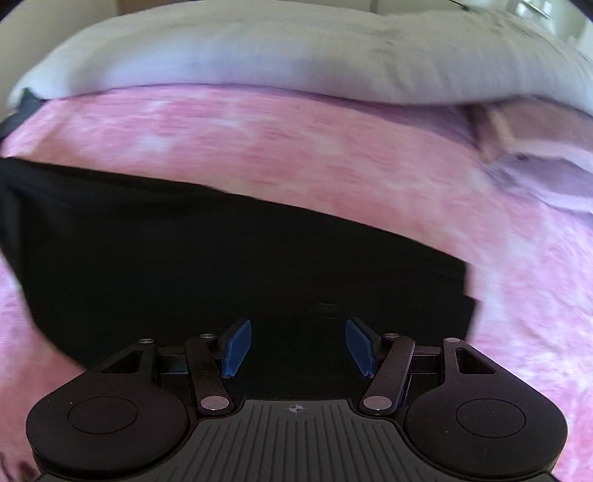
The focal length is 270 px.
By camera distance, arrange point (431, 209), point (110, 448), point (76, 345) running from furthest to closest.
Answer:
point (431, 209) > point (76, 345) > point (110, 448)

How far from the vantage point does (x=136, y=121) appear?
42.3 centimetres

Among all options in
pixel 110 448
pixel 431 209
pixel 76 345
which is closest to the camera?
pixel 110 448

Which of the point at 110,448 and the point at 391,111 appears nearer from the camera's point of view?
the point at 110,448

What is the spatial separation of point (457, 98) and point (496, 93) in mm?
77

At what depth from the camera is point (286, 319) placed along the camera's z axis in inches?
10.75

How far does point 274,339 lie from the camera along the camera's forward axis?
0.862 ft

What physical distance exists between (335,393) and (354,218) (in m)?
0.208

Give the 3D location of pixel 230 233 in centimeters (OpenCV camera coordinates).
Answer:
(-7.0, -2.7, 31.5)

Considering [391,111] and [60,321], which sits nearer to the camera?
[60,321]

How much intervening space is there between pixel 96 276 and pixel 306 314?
25.2 cm

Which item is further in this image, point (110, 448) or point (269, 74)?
point (269, 74)

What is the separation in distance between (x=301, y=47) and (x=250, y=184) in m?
0.272

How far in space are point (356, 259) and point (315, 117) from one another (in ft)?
0.947

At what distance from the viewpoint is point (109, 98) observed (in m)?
0.468

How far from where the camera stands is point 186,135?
401 mm

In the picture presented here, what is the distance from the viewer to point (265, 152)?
0.392 metres

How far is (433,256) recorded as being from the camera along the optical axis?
1.053 feet

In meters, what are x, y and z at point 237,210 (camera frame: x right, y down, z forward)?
(-0.067, -0.057, 0.332)

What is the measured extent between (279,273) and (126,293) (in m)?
0.174

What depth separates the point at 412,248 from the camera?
0.324 metres

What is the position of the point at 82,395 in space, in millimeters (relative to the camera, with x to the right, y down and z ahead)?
(-53, 35, 50)

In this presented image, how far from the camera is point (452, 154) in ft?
1.427
